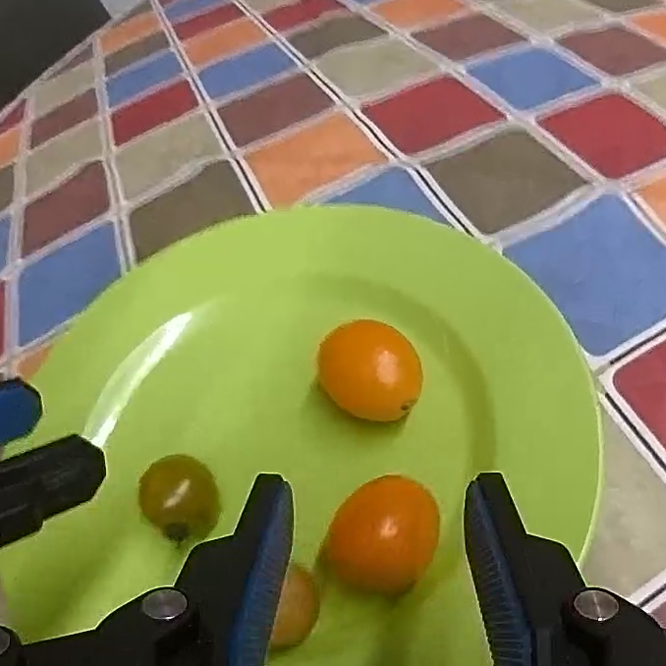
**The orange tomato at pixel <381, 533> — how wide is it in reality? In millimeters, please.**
Probably around 30 millimeters.

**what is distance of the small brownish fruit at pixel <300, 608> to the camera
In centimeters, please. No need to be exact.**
Somewhere near 15 centimeters.

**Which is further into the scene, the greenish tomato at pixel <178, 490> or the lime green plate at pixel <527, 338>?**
That would be the lime green plate.

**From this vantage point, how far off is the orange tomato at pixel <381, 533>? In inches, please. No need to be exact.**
Roughly 6 inches.

